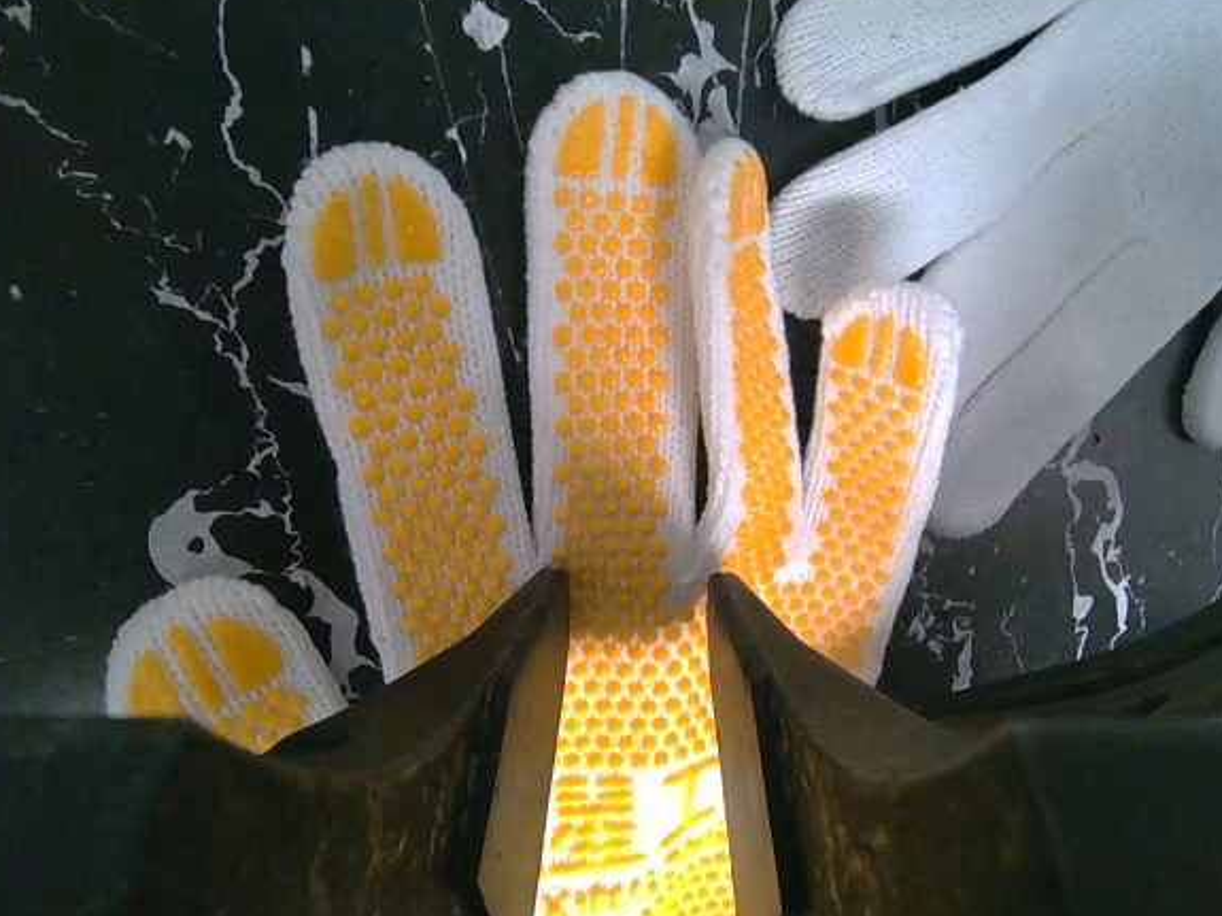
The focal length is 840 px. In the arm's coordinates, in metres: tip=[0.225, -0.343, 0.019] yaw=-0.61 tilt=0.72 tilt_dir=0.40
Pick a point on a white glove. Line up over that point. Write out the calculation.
White glove: at (1082, 194)
Where the gripper would land: (634, 592)
Error right in the picture: about 0.100 m
Error up in the picture: about 0.070 m
Picture right, in the arm's axes = (cos(yaw), sin(yaw)) = (cos(-0.61), sin(-0.61)) = (0.820, -0.573)
Picture up, in the arm's axes = (-sin(yaw), cos(yaw)) = (0.573, 0.820)
Move = error right * picture right + error up * picture up = 0.100 * (0.820, -0.573) + 0.070 * (0.573, 0.820) = (0.122, 0.000) m
New position = tip + move = (0.225, -0.343) + (0.122, 0.000) = (0.347, -0.343) m
Distance to move = sqrt(0.122^2 + 0.000^2) = 0.122 m
Already lined up (within 0.02 m)? 0.122 >= 0.02, so no
